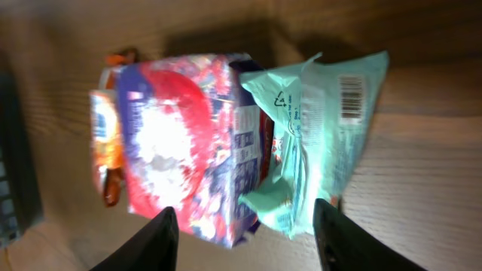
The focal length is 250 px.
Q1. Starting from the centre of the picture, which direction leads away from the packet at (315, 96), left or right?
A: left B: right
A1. A: left

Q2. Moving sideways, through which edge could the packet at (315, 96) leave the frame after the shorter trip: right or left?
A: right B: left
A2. A: right

